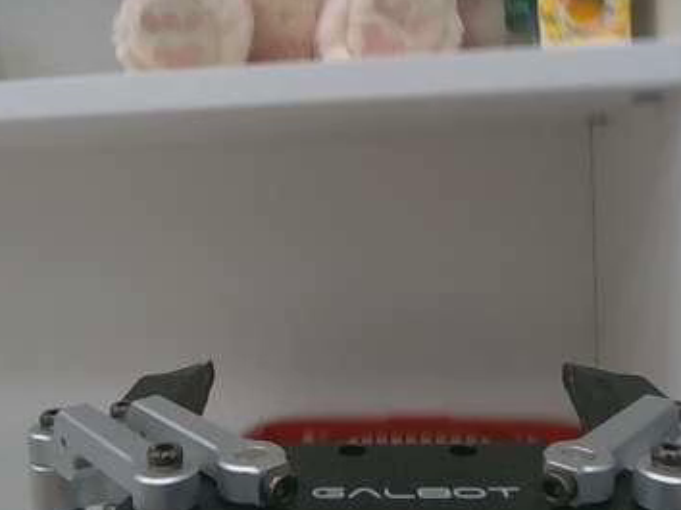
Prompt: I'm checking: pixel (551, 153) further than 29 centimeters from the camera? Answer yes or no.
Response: Yes

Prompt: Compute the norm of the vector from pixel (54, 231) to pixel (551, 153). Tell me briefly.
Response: Straight line: 36.4 centimeters.

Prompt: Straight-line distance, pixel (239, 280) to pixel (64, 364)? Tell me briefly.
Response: About 14.8 centimeters apart.

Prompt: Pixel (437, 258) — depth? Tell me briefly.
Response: It's roughly 51.3 centimeters from the lens.

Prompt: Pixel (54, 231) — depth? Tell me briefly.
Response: Around 56.3 centimeters.

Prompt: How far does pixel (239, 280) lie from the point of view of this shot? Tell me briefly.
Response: It's about 53.8 centimeters away.

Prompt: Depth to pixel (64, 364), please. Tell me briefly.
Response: Roughly 56.2 centimeters from the viewpoint.

